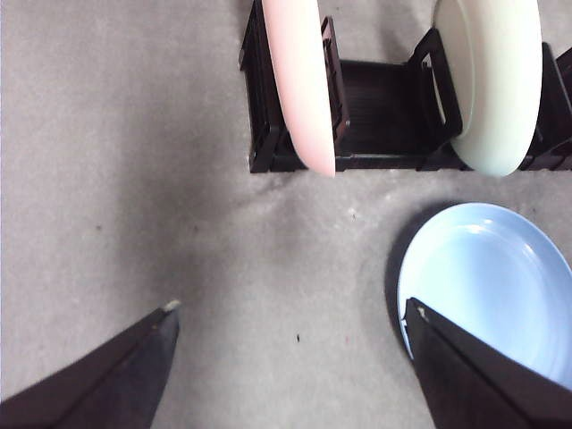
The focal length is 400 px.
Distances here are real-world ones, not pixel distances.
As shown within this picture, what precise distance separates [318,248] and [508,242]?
0.198m

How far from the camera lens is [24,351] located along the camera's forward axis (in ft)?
0.918

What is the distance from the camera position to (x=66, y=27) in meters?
0.358

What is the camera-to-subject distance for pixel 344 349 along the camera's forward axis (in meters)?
0.341

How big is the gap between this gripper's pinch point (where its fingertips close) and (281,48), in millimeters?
163

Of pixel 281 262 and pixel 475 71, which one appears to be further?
pixel 281 262

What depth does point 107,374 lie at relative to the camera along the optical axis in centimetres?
8.4

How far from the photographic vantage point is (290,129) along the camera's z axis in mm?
265

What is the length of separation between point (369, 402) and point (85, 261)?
25.0cm

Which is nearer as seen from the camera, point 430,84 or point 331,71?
point 331,71

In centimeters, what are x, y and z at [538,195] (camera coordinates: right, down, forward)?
(27.3, -2.2, 45.4)

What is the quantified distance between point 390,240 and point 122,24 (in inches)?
12.53

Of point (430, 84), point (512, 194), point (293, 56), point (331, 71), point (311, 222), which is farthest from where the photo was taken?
point (512, 194)

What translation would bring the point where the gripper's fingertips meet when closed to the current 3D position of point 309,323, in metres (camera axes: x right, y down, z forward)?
(0.013, 0.061, 0.217)

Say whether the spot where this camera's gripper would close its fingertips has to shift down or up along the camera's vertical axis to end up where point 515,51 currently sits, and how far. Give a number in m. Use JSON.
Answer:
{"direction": "up", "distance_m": 0.134}

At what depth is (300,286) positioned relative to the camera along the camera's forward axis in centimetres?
34.7

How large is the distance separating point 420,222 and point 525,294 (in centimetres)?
12.3

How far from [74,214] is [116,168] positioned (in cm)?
4.8

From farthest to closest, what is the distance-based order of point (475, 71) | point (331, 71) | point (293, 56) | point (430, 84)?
point (430, 84) > point (331, 71) > point (475, 71) > point (293, 56)

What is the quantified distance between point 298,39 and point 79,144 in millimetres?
211

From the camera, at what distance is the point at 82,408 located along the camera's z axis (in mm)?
76

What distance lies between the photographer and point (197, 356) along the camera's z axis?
309 millimetres

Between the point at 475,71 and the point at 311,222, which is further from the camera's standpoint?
the point at 311,222

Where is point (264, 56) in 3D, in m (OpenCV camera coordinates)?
(-0.022, -0.121, 0.311)

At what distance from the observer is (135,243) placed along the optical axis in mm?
321

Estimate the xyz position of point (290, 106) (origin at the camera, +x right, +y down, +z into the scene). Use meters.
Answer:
(-0.002, -0.066, 0.246)

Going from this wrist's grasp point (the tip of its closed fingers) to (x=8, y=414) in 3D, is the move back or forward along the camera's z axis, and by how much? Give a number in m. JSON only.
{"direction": "back", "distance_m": 0.053}
